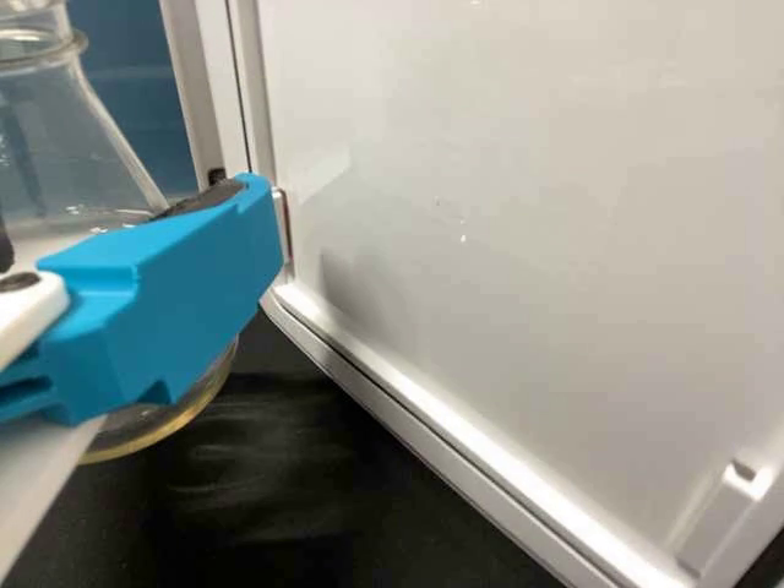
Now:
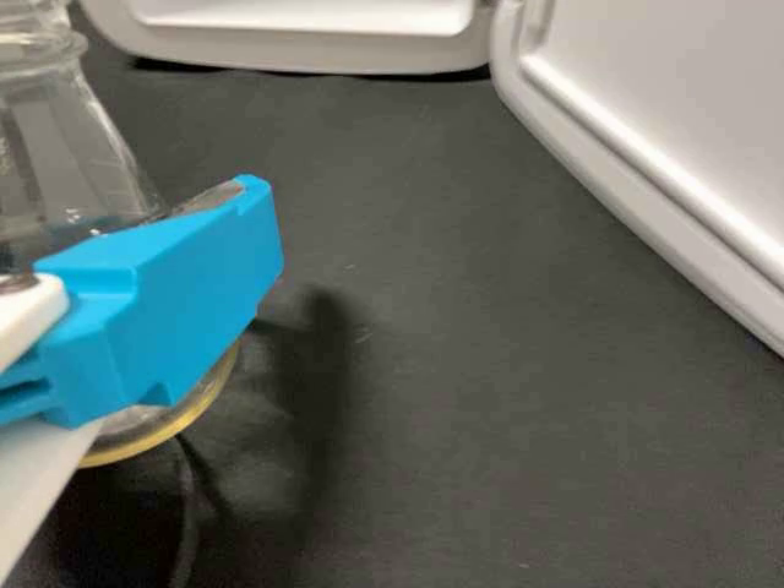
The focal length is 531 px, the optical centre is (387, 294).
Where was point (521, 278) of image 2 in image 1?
out of view
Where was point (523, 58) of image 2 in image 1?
[275, 292]
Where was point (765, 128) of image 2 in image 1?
[534, 404]
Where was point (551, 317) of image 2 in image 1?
out of view
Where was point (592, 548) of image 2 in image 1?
out of view
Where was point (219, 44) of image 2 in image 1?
out of view
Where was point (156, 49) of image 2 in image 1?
out of view
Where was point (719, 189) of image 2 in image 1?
[510, 458]
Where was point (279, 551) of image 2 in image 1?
out of view
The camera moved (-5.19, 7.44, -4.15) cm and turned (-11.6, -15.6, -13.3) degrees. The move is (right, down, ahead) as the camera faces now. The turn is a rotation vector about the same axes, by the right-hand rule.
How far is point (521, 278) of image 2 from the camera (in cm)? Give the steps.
In image 1: out of view, so can't triangulate
Estimated depth ≈ 23.4 cm
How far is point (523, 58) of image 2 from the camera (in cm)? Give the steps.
In image 1: (275, 292)
Lens distortion: small
Without the rotation = (275, 292) rotated by (11.6, 15.6, 13.3) degrees = (436, 175)
Parallax in y = 175 - 58 = 117 px
Pixels from centre = 175 - 294 = -119 px
Depth = (focal length × move down - pixels from centre × move ahead) / parallax = (531 × 7.44 - (-119) × (-4.15)) / 117 = (3950.64 - 493.85) / 117 = 3456.79 / 117 = 29.5 cm
